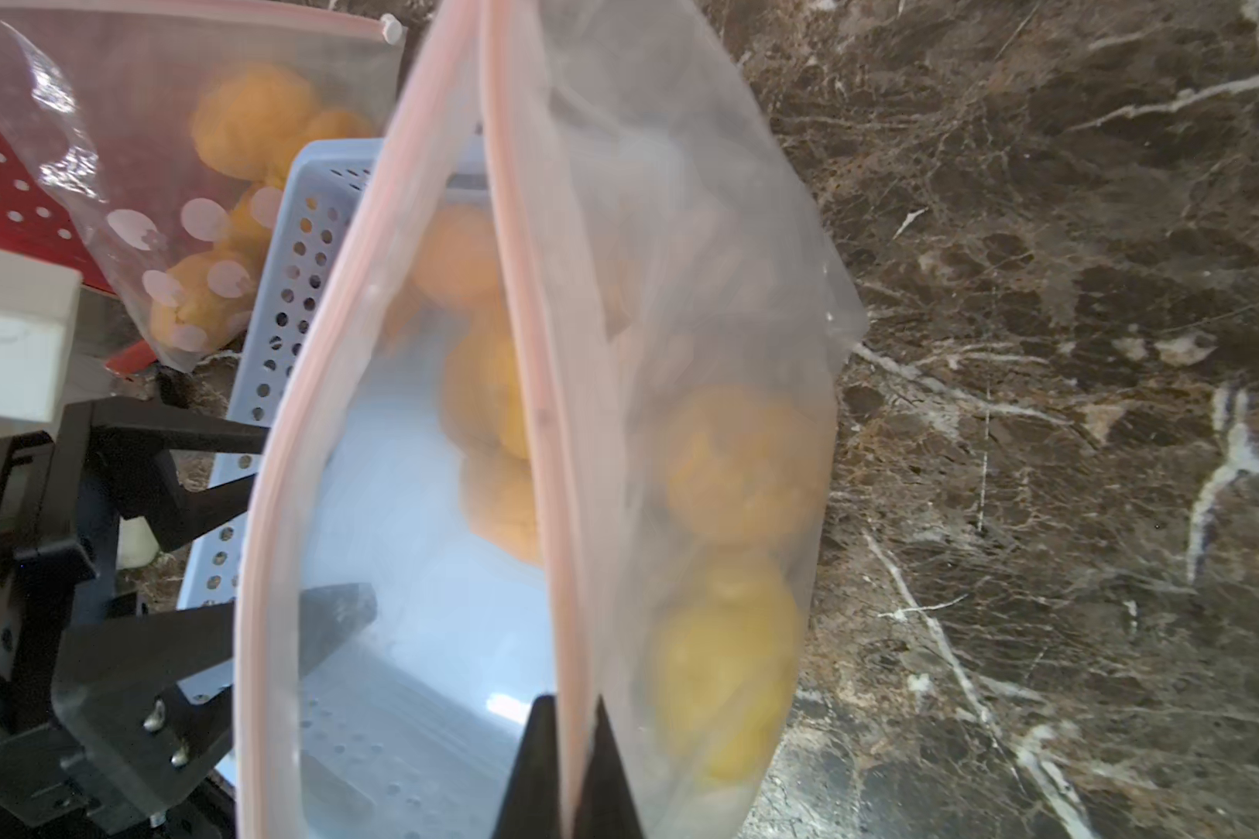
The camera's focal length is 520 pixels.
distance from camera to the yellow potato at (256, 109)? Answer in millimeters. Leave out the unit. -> 339
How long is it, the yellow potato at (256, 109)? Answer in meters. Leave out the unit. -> 0.082
